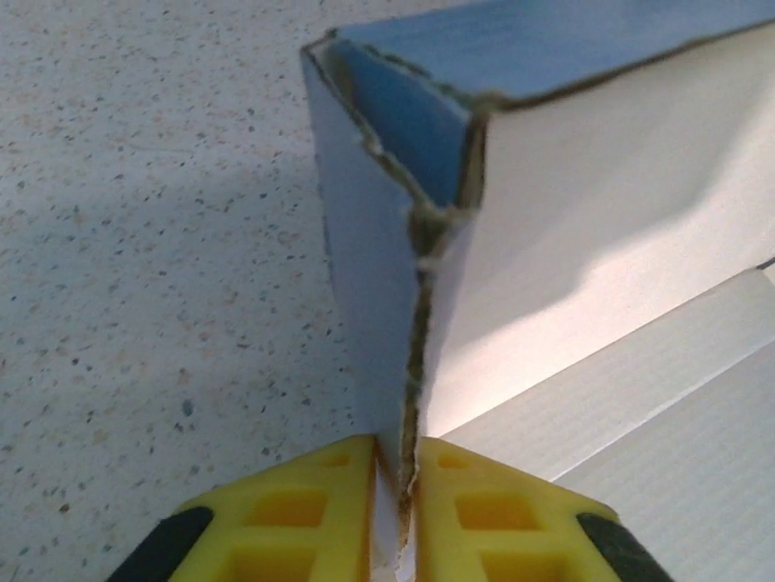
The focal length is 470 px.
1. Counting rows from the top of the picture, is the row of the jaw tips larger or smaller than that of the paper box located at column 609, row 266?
Larger
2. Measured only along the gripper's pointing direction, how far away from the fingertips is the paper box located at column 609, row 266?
Roughly 5.4 centimetres
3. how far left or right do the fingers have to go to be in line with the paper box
Right: 6.0 centimetres
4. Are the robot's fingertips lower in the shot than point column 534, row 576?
No
